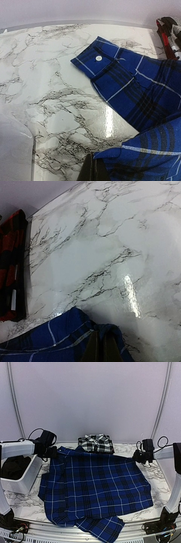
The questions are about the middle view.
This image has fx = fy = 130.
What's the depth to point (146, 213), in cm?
14.5 centimeters
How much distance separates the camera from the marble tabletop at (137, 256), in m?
0.141 meters
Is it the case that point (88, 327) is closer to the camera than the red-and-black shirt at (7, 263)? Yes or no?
Yes
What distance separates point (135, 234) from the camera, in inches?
5.8 inches
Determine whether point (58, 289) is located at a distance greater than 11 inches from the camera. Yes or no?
No
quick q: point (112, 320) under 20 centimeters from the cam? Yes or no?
Yes
